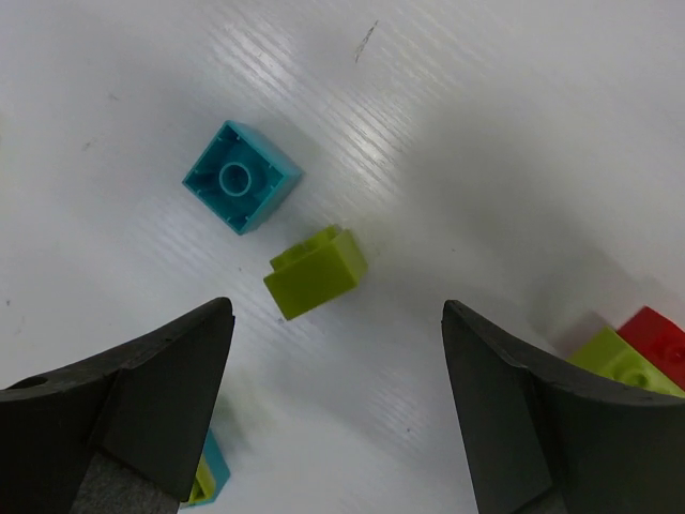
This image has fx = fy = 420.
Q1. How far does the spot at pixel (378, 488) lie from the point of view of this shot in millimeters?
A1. 205 mm

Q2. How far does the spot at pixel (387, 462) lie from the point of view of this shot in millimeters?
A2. 201 mm

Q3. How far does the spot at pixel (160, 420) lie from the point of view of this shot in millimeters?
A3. 95 mm

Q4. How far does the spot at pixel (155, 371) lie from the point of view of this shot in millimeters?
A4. 92 mm

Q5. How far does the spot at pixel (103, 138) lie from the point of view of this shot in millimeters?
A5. 189 mm

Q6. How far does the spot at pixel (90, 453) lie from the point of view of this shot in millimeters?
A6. 70 mm

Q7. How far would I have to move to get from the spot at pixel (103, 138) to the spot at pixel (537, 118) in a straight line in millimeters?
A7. 186 mm

